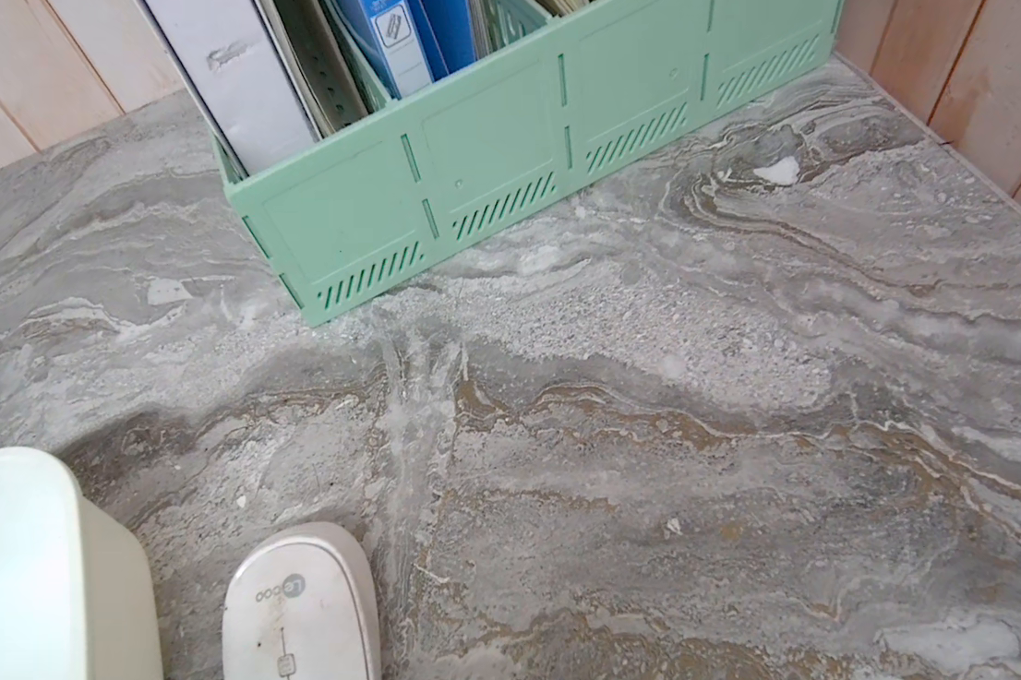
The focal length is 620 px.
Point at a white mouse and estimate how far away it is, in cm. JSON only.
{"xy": [302, 662], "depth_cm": 23.1}
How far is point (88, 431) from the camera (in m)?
0.350
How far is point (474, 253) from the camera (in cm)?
34.6
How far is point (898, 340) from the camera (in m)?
0.265
